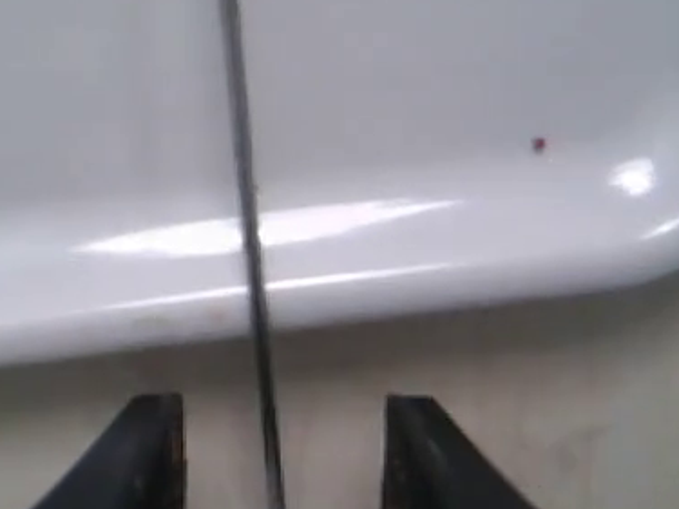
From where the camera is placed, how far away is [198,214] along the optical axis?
4.95 inches

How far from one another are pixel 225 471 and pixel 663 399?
0.071 metres

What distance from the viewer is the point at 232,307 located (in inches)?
4.88

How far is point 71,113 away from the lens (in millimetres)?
119

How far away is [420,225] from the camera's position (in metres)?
0.129

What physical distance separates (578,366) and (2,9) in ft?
0.330

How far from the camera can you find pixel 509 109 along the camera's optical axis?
13.0 cm

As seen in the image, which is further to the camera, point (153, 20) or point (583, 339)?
point (583, 339)

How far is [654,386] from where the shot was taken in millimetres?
148

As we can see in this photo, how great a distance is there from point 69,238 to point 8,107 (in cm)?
2.0

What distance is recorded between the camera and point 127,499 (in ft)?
0.311

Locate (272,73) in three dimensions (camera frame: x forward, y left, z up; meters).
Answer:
(0.123, 0.009, 0.025)

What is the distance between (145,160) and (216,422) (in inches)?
1.67

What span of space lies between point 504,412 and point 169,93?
0.072 meters

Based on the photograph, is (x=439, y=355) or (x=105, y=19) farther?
(x=439, y=355)

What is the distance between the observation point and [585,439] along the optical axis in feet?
0.488

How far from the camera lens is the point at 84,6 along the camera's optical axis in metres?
0.116

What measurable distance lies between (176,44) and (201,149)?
0.049 ft

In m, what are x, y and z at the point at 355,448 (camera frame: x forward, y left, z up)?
(0.143, -0.002, -0.031)

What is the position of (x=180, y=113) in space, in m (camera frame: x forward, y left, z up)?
(0.122, 0.022, 0.020)

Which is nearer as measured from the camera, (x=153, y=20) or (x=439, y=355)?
(x=153, y=20)
